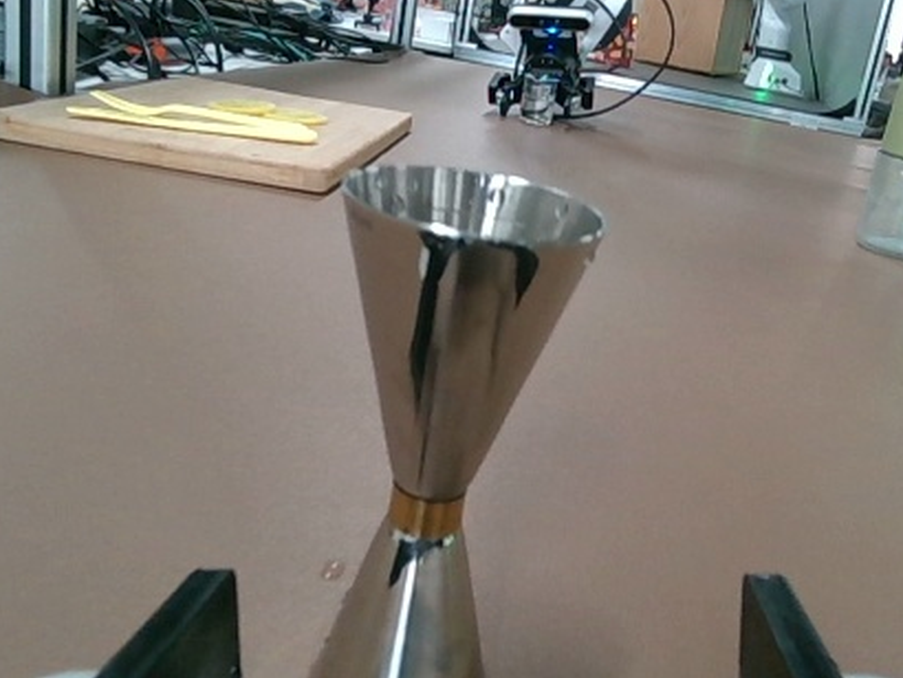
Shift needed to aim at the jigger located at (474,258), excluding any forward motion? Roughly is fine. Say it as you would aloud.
One millimetre left / sixty-six millimetres up

